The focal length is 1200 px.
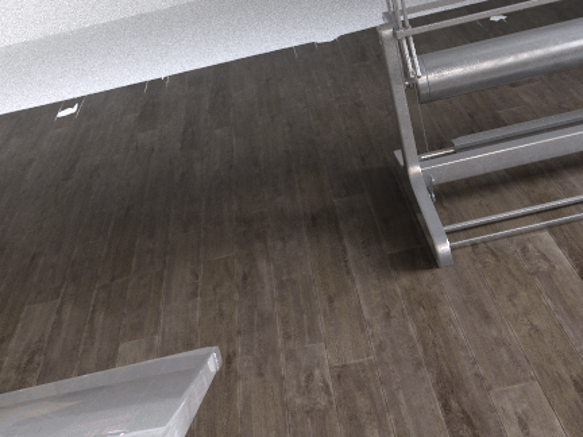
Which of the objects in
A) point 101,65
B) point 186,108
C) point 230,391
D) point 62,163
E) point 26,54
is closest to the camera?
point 230,391

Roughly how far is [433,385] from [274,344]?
512mm

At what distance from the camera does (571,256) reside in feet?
10.2

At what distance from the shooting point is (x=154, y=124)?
5281mm

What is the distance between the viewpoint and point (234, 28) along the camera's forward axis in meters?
6.85

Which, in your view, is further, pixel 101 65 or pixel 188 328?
pixel 101 65

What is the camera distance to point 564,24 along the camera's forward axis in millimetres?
3685

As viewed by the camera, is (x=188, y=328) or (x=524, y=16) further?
(x=524, y=16)

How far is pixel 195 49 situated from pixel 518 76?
3180 mm

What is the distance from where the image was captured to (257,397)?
9.14ft

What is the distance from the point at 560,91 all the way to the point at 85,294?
6.37ft

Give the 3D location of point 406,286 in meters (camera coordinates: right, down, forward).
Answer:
(0.31, 0.18, 3.16)

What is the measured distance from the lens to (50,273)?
384cm

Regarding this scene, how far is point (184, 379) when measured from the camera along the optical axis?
4.60 ft

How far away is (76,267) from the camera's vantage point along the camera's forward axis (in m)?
3.84

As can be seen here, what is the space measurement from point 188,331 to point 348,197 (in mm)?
900

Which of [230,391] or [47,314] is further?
[47,314]

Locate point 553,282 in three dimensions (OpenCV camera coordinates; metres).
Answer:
(0.66, 0.16, 2.99)

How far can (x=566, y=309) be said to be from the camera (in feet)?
9.35

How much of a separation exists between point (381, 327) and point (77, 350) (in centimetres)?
86

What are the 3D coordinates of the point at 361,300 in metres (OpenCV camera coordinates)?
(0.18, 0.22, 3.15)

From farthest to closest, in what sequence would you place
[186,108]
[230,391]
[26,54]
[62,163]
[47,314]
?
[26,54] > [186,108] > [62,163] > [47,314] > [230,391]

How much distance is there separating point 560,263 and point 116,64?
409 centimetres
